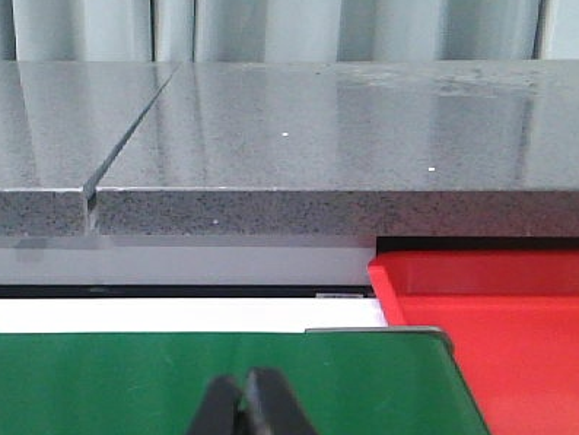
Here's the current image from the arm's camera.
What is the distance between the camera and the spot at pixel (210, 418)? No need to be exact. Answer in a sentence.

From where the picture was taken, the spot at pixel (210, 418) is about 9 centimeters away.

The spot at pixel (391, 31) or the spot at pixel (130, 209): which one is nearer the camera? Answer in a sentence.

In the comparison between the spot at pixel (391, 31) and the spot at pixel (130, 209), the closer to the camera is the spot at pixel (130, 209).

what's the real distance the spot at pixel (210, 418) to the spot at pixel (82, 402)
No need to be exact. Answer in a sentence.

A string stretched from the spot at pixel (210, 418) to the spot at pixel (82, 402) would measure 25 centimeters.

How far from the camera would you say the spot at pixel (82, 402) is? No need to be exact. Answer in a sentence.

The range from the camera to the spot at pixel (82, 402) is 33 centimeters.

